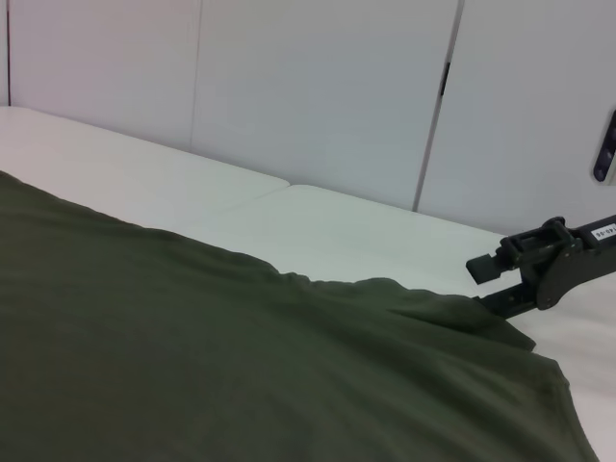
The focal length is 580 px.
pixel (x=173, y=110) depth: 0.93 m
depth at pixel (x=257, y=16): 0.84 m
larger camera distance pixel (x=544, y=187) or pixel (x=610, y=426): pixel (x=544, y=187)
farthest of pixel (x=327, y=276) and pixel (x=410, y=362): pixel (x=327, y=276)
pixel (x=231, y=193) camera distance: 0.76 m
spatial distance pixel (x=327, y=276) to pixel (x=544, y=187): 0.37 m
